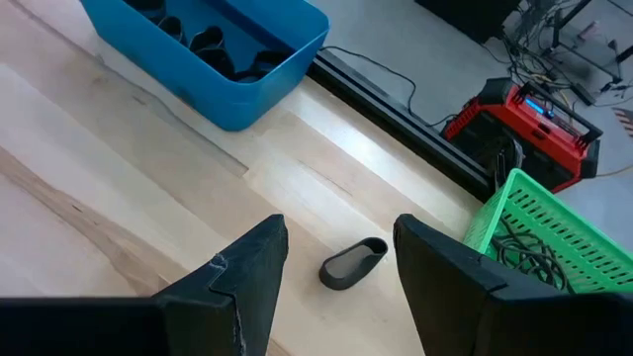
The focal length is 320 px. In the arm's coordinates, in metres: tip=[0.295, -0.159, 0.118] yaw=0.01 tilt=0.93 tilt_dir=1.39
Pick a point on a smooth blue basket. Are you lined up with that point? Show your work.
Smooth blue basket: pixel (275, 25)
Going straight down, the gripper lands at: (282, 300)
Gap right in the picture ~ -0.027 m
Gap up in the picture ~ 0.248 m
Picture right, in the arm's axes = (cos(yaw), sin(yaw)) = (cos(0.01), sin(0.01)) = (1.000, 0.010)
Picture up, in the arm's axes = (-sin(yaw), cos(yaw)) = (-0.010, 1.000)
Move = gap right * picture right + gap up * picture up = -0.027 * (1.000, 0.010) + 0.248 * (-0.010, 1.000) = (-0.029, 0.248) m
Goal = tip + move = (0.295, -0.159) + (-0.029, 0.248) = (0.266, 0.089) m
Distance to move = sqrt((-0.029)**2 + 0.248**2) = 0.250 m
Lined up (within 0.02 m)? 0.250 >= 0.02, so no
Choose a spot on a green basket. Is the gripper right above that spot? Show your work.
Green basket: pixel (596, 263)
Going straight down, the gripper lands at: (282, 300)
Gap right in the picture ~ 0.263 m
Gap up in the picture ~ 0.036 m
Picture right, in the arm's axes = (cos(yaw), sin(yaw)) = (cos(0.01), sin(0.01)) = (1.000, 0.010)
Picture up, in the arm's axes = (-sin(yaw), cos(yaw)) = (-0.010, 1.000)
Move = gap right * picture right + gap up * picture up = 0.263 * (1.000, 0.010) + 0.036 * (-0.010, 1.000) = (0.263, 0.039) m
Goal = tip + move = (0.295, -0.159) + (0.263, 0.039) = (0.558, -0.120) m
Distance to move = sqrt(0.263**2 + 0.039**2) = 0.266 m
Lined up (within 0.02 m)? 0.266 >= 0.02, so no
